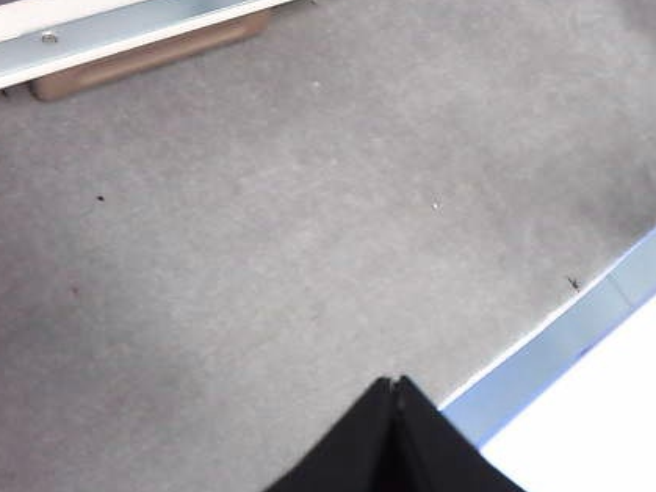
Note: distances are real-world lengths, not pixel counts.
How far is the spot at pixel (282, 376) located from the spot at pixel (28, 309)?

Close to 4.6 inches.

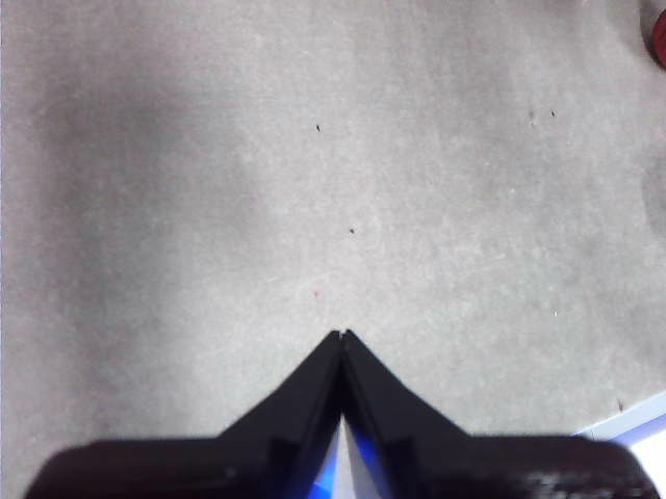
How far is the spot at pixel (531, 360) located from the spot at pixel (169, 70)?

Close to 12.7 inches.

